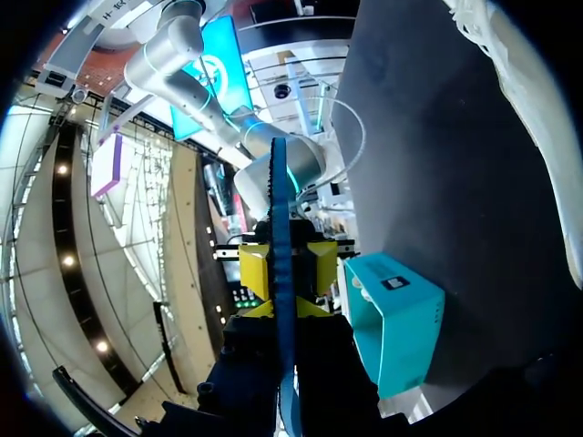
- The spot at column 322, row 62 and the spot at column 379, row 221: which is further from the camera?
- The spot at column 322, row 62
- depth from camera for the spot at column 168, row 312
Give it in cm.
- 435 centimeters
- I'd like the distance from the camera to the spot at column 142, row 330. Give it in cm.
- 329 centimeters
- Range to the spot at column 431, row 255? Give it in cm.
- 31 centimeters
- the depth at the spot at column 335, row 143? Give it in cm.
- 121 centimeters
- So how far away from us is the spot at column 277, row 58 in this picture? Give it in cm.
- 208 centimeters
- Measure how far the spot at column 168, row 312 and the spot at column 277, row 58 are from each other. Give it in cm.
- 644 centimeters
